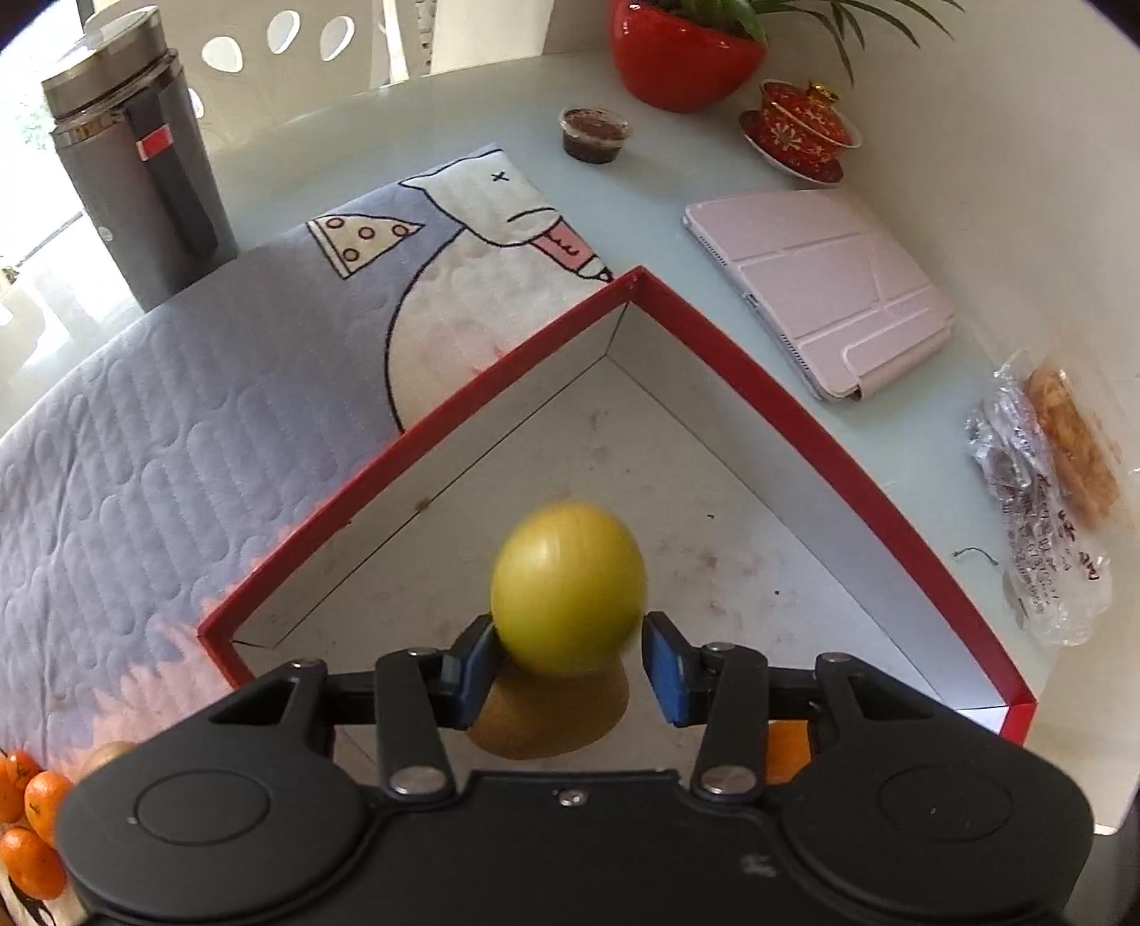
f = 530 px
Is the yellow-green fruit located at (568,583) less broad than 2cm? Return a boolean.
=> false
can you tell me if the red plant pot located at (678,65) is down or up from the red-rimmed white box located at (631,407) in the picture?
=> up
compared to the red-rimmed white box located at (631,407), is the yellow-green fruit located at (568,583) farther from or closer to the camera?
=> closer
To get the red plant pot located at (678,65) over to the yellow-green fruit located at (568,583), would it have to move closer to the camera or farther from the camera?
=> closer
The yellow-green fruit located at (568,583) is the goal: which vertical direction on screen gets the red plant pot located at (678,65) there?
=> down
